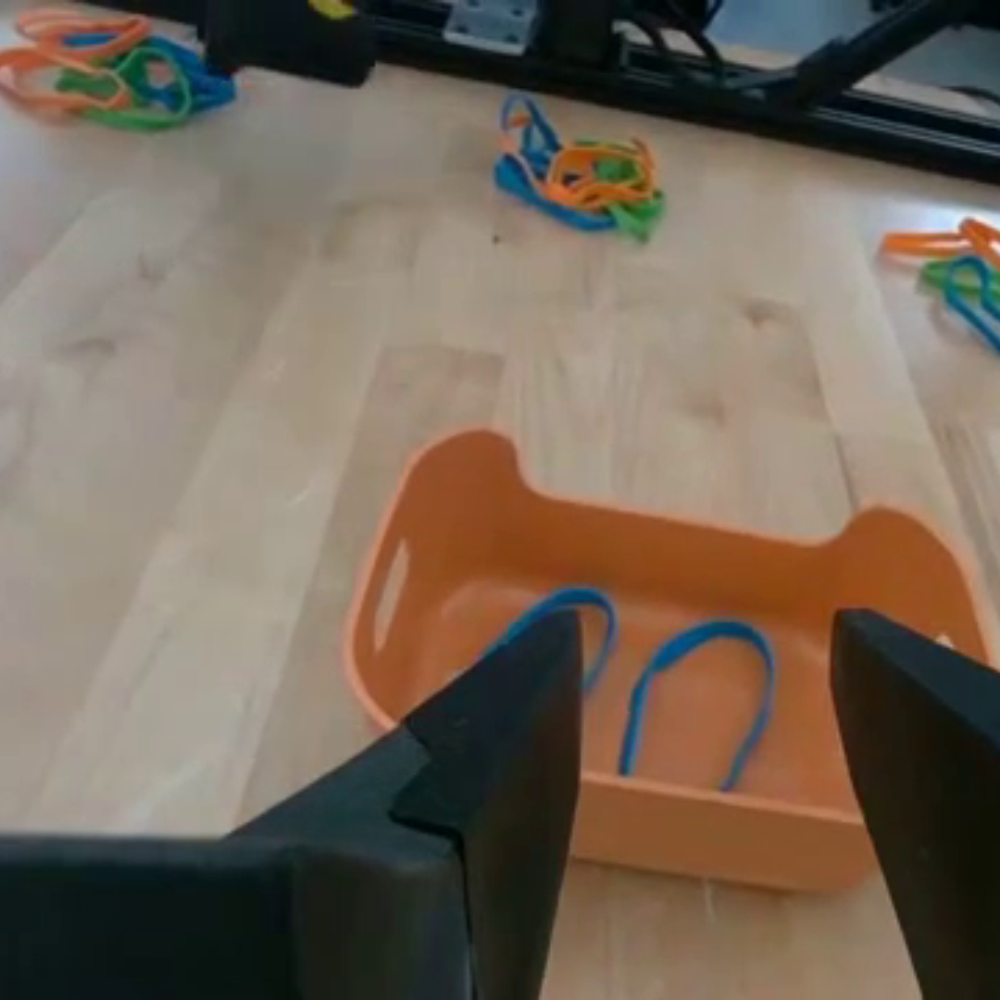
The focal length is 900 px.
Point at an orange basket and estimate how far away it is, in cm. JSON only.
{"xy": [487, 543], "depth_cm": 27.0}
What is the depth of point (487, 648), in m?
0.26
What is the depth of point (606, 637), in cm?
27.6
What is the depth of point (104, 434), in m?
0.30
